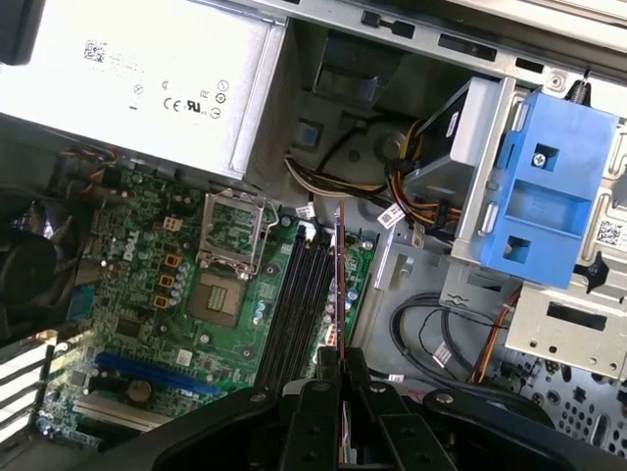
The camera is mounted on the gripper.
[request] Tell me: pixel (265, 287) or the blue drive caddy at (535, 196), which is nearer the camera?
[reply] The blue drive caddy at (535, 196), by the look of it.
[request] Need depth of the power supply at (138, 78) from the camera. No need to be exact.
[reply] The power supply at (138, 78) sits about 7 in away.
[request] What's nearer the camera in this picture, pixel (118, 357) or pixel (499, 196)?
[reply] Pixel (499, 196) is nearer.
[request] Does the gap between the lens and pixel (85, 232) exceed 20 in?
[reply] No
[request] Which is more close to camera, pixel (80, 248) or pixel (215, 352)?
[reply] Pixel (80, 248), by the look of it.
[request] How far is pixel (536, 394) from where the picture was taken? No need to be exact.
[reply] 12 in.
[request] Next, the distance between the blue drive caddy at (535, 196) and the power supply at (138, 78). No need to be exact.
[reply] ~8 in
